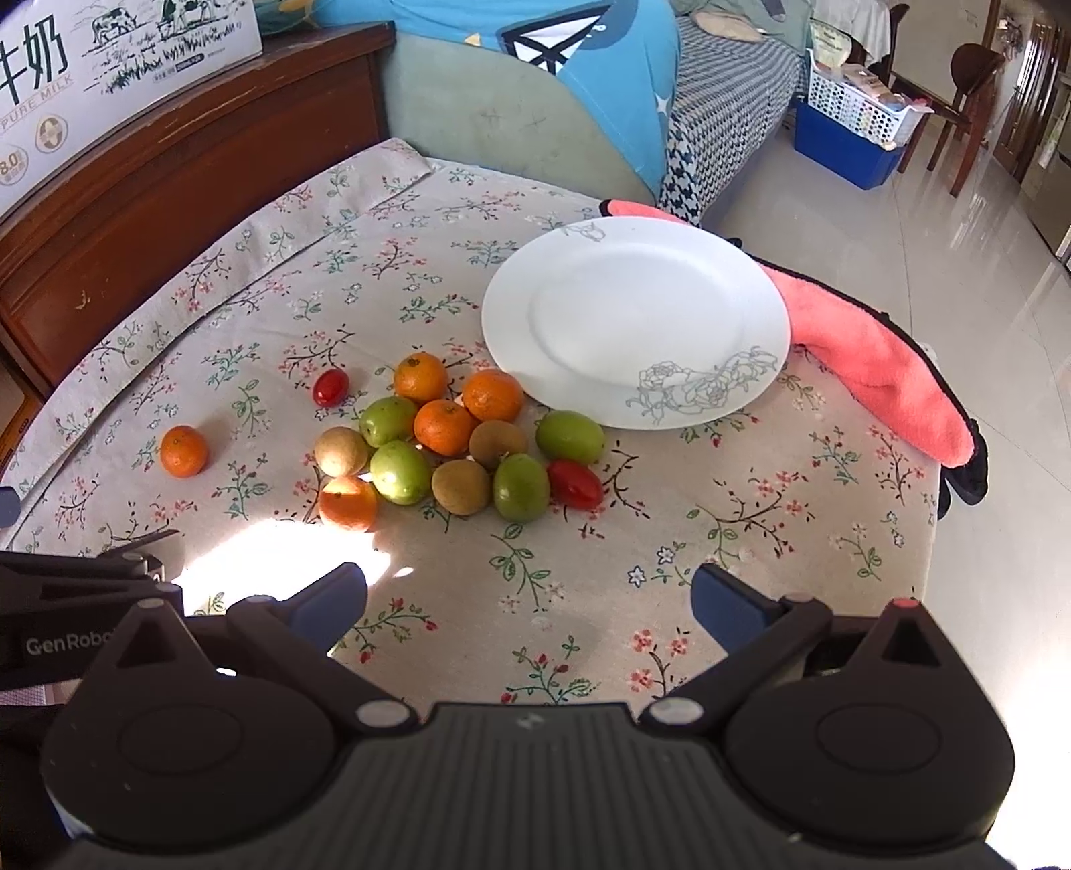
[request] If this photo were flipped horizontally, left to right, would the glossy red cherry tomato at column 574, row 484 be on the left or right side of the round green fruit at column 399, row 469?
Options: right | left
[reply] left
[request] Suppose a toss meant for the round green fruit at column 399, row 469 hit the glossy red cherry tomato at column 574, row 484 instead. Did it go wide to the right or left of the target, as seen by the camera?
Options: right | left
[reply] right
